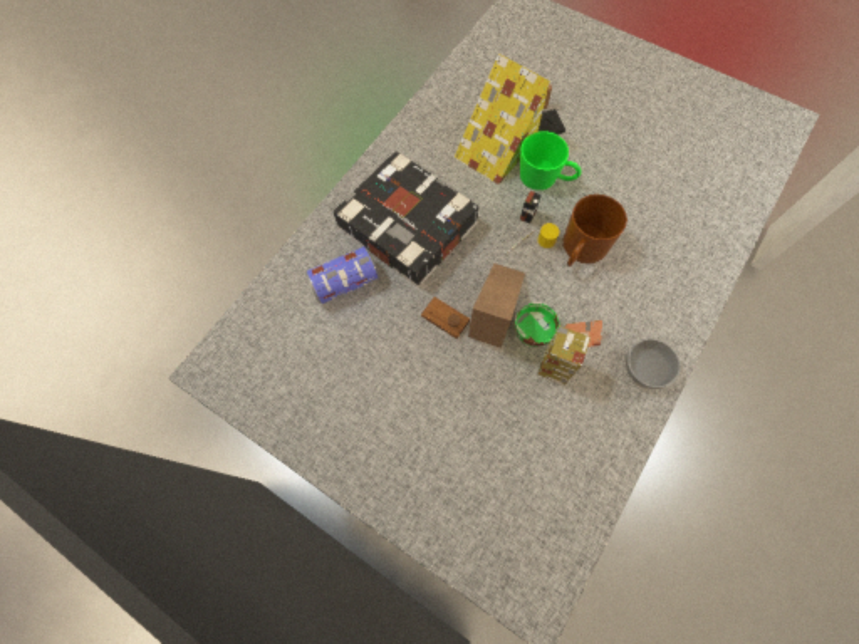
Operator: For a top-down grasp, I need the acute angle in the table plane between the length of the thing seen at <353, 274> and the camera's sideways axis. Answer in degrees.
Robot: 26 deg
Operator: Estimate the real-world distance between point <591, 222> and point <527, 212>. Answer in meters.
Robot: 0.130 m
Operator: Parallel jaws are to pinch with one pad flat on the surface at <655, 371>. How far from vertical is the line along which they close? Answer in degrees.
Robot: 0 deg
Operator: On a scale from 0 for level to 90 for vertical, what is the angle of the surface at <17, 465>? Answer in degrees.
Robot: 90 deg
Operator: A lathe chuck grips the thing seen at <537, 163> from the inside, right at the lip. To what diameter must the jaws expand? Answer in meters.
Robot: 0.086 m
